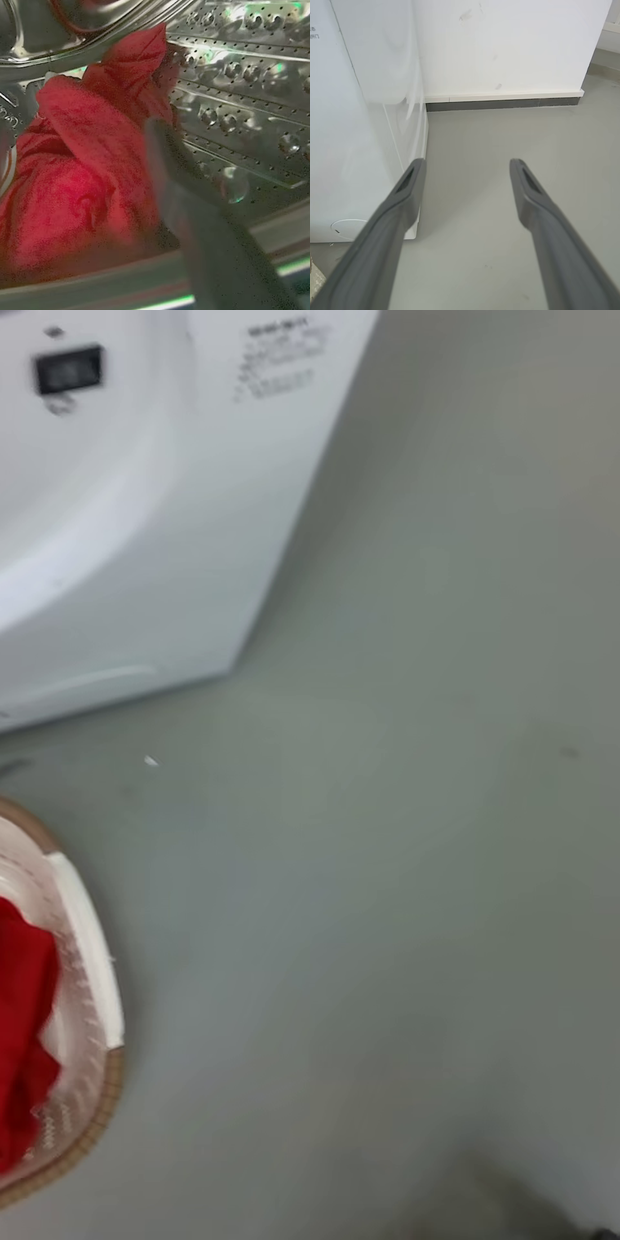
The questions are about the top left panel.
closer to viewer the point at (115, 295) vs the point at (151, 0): the point at (115, 295)
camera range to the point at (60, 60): 37.9 cm
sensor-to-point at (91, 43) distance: 38.2 cm
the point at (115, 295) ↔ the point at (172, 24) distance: 28.1 cm
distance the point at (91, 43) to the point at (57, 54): 4.1 cm
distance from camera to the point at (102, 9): 37.0 cm
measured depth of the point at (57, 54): 38.1 cm
